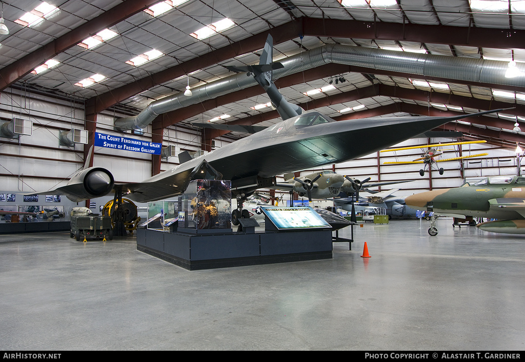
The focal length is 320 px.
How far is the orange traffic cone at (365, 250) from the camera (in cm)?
729.7
